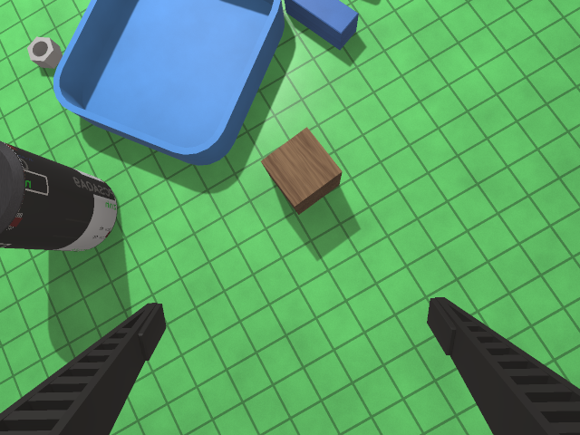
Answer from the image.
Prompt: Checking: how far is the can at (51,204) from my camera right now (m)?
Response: 0.243 metres

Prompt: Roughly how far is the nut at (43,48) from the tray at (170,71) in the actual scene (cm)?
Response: 14.3 centimetres

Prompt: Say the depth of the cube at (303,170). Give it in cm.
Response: 26.6 centimetres

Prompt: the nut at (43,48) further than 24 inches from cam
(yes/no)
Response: no

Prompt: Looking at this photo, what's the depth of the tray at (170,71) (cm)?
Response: 33.7 centimetres

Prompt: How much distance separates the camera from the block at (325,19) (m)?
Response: 0.304 metres

